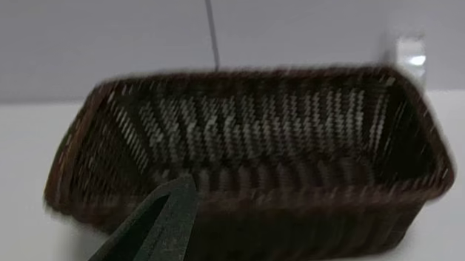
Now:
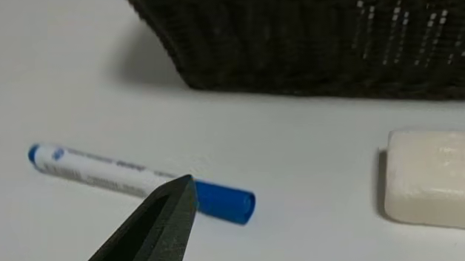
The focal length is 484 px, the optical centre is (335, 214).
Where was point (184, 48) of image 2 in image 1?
hidden
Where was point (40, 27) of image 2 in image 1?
out of view
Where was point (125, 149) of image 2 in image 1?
out of view
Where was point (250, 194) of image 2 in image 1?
out of view
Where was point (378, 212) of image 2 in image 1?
out of view
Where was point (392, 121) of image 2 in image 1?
out of view
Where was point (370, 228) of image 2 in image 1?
out of view
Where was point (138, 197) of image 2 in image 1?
out of view
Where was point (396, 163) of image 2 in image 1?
out of view
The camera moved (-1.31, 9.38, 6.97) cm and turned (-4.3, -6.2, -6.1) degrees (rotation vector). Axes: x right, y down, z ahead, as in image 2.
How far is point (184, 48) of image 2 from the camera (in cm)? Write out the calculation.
Same point in image 1: hidden, so can't triangulate
Estimated depth ~ 31.6 cm
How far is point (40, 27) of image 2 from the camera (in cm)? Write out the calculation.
Same point in image 1: out of view, so can't triangulate
Estimated depth ~ 43.1 cm
